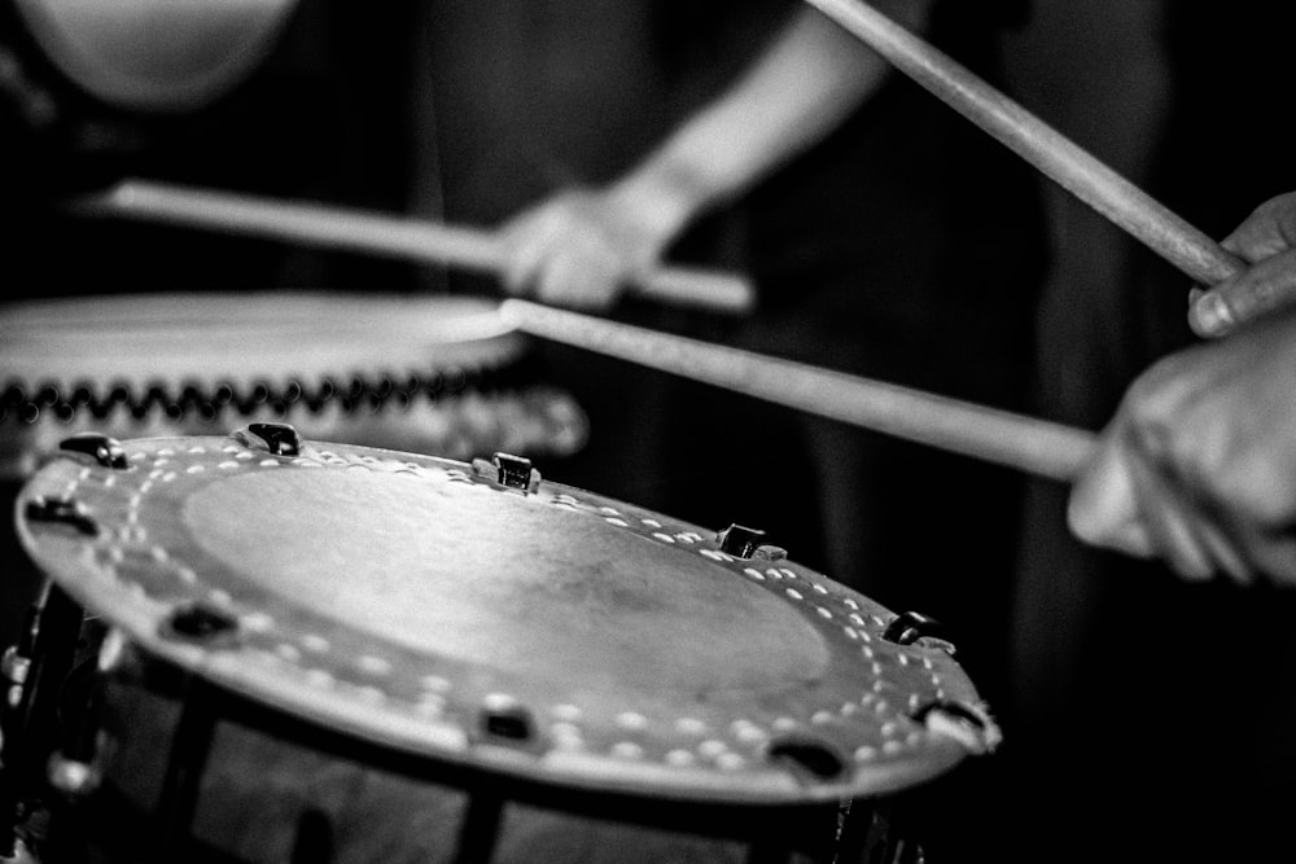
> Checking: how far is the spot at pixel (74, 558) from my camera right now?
In camera coordinates, the spot at pixel (74, 558) has a depth of 63.8 cm.
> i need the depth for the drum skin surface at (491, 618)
The camera sees the drum skin surface at (491, 618) at a depth of 66.8 cm.
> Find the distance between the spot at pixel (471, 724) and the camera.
The spot at pixel (471, 724) sits 60.6 cm from the camera.
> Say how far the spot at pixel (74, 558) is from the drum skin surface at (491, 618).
The real-world distance between the spot at pixel (74, 558) and the drum skin surface at (491, 618) is approximately 14.2 cm.
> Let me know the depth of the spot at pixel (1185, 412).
Seen from the camera, the spot at pixel (1185, 412) lies at a depth of 63.5 cm.
